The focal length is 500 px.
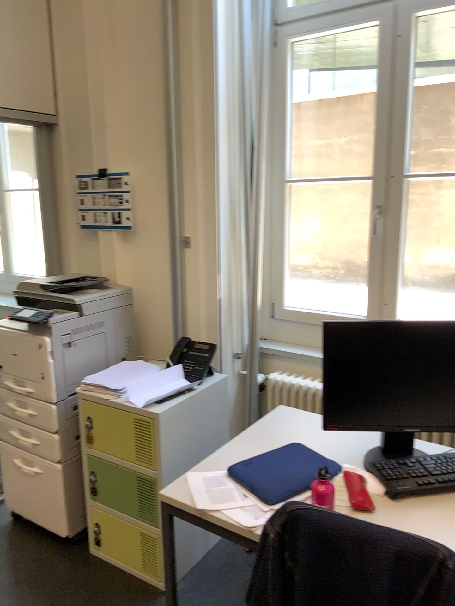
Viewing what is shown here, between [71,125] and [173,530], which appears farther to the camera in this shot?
[71,125]

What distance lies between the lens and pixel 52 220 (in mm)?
3037

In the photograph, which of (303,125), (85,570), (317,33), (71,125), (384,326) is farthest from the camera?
(303,125)

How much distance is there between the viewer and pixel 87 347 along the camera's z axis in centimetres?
238

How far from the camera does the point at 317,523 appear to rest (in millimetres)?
1039

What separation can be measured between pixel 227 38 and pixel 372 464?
201 centimetres

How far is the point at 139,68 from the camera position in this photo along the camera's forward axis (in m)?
2.49

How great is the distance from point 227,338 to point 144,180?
3.03 feet

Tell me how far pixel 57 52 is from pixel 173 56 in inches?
31.4

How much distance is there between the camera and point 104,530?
91.3 inches

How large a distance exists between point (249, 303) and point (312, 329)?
466 millimetres

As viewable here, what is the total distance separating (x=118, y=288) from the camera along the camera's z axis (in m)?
2.63

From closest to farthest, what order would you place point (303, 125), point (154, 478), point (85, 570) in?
point (154, 478)
point (85, 570)
point (303, 125)

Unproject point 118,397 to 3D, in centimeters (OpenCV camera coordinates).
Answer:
(-46, 43, 213)

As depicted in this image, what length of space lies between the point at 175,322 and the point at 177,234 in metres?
0.47

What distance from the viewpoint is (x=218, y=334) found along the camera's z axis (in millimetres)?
2562

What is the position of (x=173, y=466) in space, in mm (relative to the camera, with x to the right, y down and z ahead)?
(-224, 711, 2105)

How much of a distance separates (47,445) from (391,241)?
1.90 metres

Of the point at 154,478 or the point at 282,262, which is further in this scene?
the point at 282,262

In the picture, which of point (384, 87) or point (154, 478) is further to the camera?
point (384, 87)

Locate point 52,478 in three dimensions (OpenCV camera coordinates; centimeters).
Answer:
(-83, 87, 239)

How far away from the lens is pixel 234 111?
8.23 feet

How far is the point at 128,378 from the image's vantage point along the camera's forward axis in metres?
2.26
